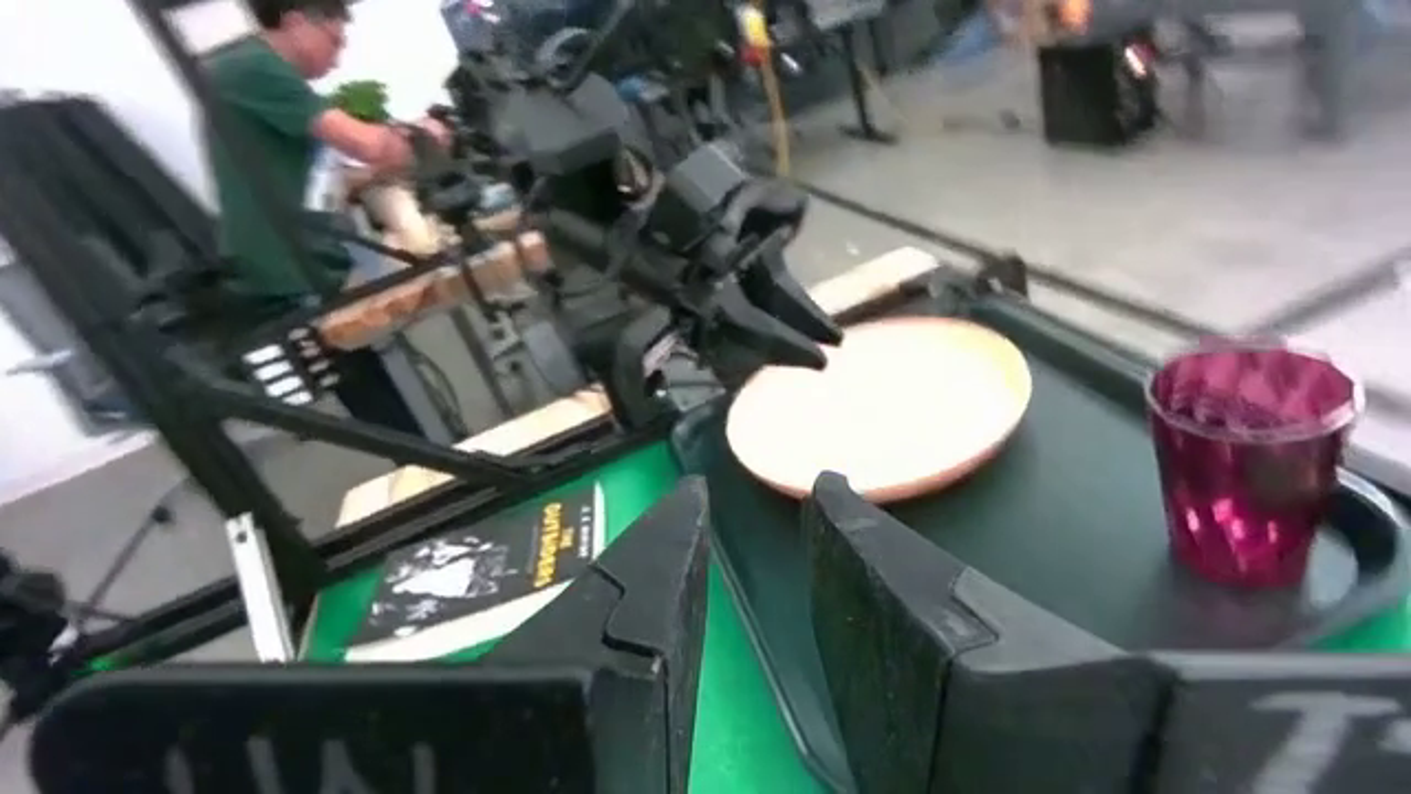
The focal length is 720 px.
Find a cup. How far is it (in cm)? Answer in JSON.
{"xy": [1251, 400], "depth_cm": 39.0}
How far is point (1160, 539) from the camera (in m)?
0.43
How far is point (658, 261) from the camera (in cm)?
42.7
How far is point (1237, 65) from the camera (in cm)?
313.9
